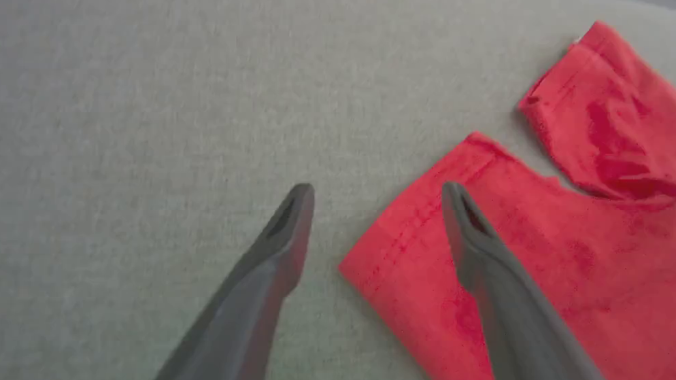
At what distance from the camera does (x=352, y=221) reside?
15.0 centimetres

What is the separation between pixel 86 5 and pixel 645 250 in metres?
0.322

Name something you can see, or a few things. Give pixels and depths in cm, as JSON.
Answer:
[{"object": "red hem", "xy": [407, 245], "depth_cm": 14.5}]

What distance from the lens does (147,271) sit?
0.132m

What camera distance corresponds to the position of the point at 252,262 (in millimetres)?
82

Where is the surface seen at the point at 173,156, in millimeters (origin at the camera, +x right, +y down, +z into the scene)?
(-72, -15, 150)

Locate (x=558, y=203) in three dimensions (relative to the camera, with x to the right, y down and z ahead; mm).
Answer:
(113, 7, 161)

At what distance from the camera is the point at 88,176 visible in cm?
14.2

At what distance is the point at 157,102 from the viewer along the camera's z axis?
16.0 centimetres

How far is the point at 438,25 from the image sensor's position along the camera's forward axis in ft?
0.711

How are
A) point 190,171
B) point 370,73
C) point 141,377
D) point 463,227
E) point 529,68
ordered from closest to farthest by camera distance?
point 463,227
point 141,377
point 190,171
point 370,73
point 529,68

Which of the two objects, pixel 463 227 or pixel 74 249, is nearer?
pixel 463 227

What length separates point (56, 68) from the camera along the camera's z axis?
16.0 centimetres

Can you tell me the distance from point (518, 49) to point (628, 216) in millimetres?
130

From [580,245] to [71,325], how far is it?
214 mm

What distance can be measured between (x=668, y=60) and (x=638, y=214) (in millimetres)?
201

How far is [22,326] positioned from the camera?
0.395 ft

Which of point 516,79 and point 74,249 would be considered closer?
point 74,249
